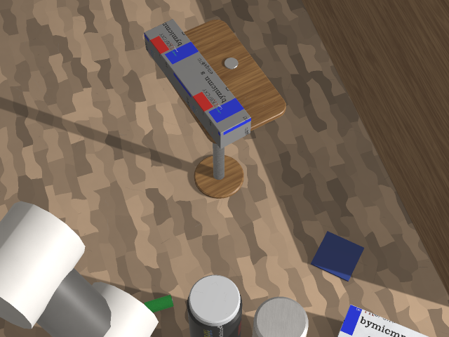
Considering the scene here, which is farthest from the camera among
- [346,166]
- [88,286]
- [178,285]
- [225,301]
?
[346,166]

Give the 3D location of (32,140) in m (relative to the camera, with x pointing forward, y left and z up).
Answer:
(1.370, 0.326, 0.048)

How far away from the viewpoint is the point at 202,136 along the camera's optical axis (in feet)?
4.505

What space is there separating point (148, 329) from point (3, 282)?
0.226m

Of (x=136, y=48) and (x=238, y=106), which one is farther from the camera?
(x=136, y=48)

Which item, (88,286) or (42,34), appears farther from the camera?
(42,34)

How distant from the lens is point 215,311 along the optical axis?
1.062 metres

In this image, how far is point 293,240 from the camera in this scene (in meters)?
1.271

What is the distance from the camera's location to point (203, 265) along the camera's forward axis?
124.9 centimetres

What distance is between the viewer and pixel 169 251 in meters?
1.261

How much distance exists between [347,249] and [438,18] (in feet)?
1.602

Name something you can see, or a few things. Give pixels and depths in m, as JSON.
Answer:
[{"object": "coin", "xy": [231, 63], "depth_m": 1.111}, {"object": "jar", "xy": [215, 308], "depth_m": 1.064}]

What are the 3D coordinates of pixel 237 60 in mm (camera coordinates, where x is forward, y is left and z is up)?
(1117, -18, 150)

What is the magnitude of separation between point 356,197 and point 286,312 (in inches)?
11.58

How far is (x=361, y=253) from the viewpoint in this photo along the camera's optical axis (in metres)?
1.259

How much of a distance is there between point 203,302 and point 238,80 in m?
0.303

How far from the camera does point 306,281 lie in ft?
4.051

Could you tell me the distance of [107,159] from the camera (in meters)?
1.350
